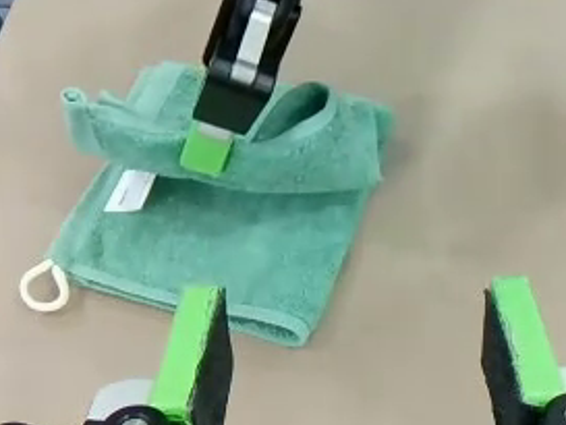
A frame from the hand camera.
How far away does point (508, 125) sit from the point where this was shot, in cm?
I'd say 52 centimeters.
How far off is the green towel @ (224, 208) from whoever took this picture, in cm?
It's roughly 48 centimeters from the lens.
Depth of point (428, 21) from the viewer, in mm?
That's 577 millimeters.
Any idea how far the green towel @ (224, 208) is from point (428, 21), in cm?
23 centimeters
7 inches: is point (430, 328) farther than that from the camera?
Yes
